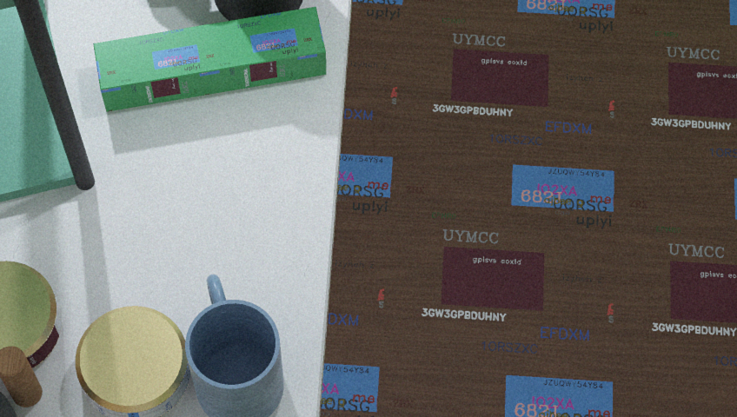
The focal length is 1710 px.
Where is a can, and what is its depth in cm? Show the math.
Pixel: (133, 363)
Edges: (76, 361), (187, 361)
Apparent size = 187 - 76 = 111 px
True size ≈ 8.3 cm
Distance from the camera = focal length × true size / apparent size = 1710 × 8.3 / 111 = 127.9 cm
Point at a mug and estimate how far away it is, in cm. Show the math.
Pixel: (235, 357)
Edges: (186, 350), (279, 341)
Apparent size = √((279 - 186)² + (350 - 341)²) = 93 px
True size ≈ 6.8 cm
Distance from the camera = focal length × true size / apparent size = 1710 × 6.8 / 93 = 125.0 cm
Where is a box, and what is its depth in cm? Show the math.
Pixel: (210, 58)
Edges: (98, 77), (322, 40)
Apparent size = √((322 - 98)² + (77 - 40)²) = 227 px
True size ≈ 18.4 cm
Distance from the camera = focal length × true size / apparent size = 1710 × 18.4 / 227 = 138.6 cm
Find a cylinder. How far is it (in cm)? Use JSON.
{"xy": [19, 377], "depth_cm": 124.1}
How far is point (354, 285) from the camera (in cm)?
216.4
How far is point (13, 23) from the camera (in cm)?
142.3
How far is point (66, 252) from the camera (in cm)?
135.5
